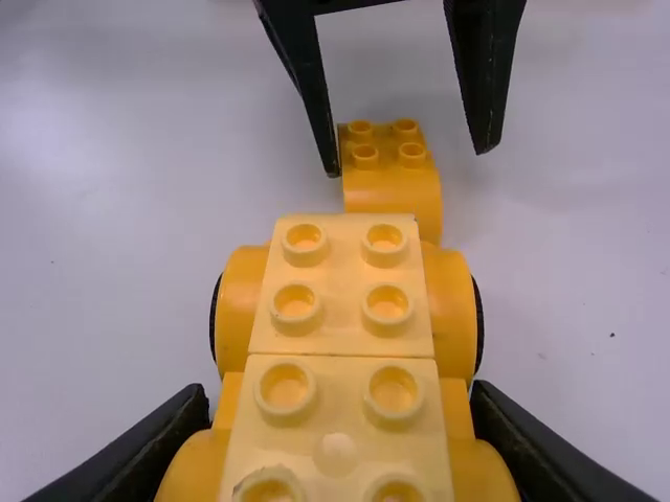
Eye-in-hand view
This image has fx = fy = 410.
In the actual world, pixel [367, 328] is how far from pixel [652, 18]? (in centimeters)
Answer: 35.4 centimeters.
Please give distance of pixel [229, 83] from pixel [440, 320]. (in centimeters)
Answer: 19.5 centimeters.
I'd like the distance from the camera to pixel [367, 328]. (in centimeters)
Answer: 6.9 centimeters.
